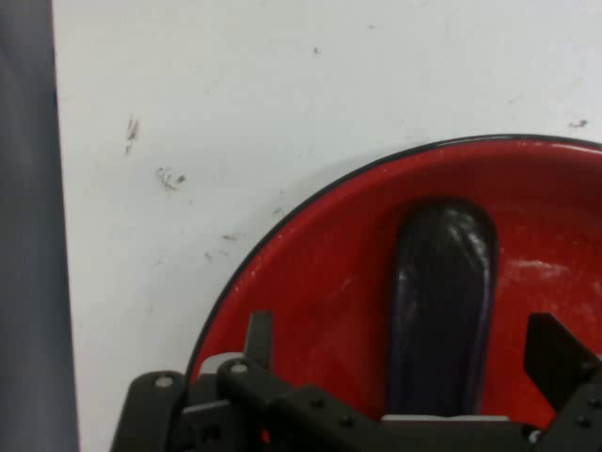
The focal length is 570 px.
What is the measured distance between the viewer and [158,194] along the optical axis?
28.8 cm

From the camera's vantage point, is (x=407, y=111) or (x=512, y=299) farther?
(x=407, y=111)

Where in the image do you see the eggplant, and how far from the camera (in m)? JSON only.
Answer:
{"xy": [442, 283], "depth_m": 0.222}

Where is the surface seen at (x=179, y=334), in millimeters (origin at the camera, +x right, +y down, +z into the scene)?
(-57, 51, 266)

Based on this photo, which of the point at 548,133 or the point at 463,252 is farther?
the point at 548,133

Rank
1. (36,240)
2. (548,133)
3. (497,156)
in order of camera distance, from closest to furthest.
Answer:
(497,156) → (548,133) → (36,240)

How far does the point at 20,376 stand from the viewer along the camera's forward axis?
27.6cm

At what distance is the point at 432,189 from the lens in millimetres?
240

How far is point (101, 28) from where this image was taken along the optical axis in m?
0.323

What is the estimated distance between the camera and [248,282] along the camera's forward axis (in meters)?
0.248

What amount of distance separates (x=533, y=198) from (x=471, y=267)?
0.042 m

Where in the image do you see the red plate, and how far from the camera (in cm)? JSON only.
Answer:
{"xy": [320, 273], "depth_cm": 25.5}

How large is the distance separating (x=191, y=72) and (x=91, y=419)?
17.9cm

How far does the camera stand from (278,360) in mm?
253

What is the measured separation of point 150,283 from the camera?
276 mm

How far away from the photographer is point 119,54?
31.6 centimetres

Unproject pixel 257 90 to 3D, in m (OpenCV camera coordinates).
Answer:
(-0.023, -0.069, 0.293)

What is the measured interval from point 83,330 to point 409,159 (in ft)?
0.570

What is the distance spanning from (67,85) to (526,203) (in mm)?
247
